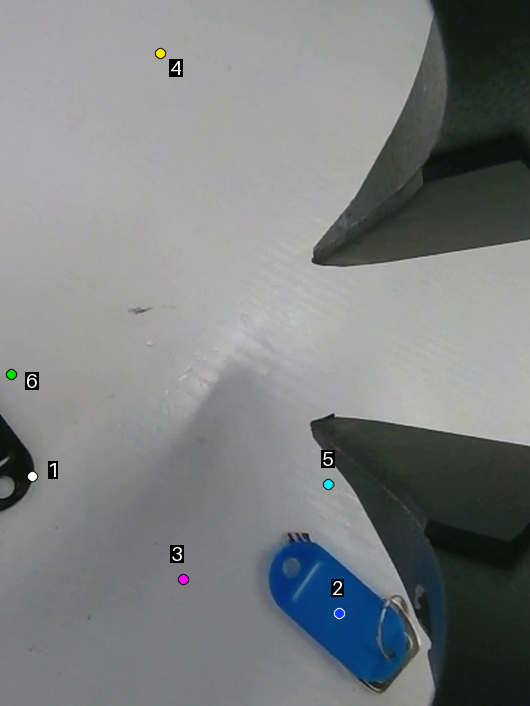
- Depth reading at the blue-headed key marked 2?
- 158 mm
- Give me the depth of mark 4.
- 226 mm
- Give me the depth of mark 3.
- 152 mm
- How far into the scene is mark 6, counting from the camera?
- 159 mm
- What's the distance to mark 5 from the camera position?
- 174 mm
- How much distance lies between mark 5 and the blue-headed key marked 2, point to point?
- 38 mm
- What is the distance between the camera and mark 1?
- 149 mm
